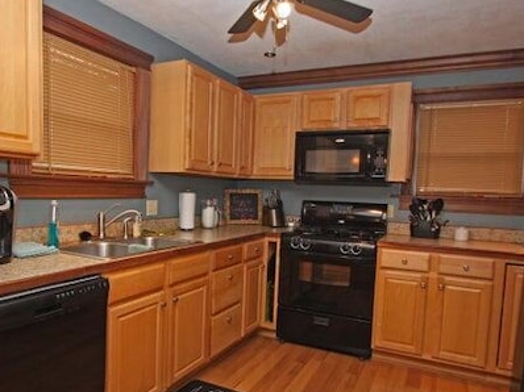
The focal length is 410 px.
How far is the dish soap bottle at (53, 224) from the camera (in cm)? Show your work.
Edge pixels: (52, 199), (52, 248)
Physical span ≈ 27.4 cm
Span in pixels = 248 − 199 = 49 px
Depth = focal length × physical span ÷ span in pixels = 410 × 27.4 ÷ 49 = 229.3 cm
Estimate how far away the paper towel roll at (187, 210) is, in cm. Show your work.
Edge pixels: (187, 190), (187, 230)
Physical span ≈ 33.0 cm
Span in pixels = 230 − 190 = 40 px
Depth = focal length × physical span ÷ span in pixels = 410 × 33.0 ÷ 40 = 338.2 cm
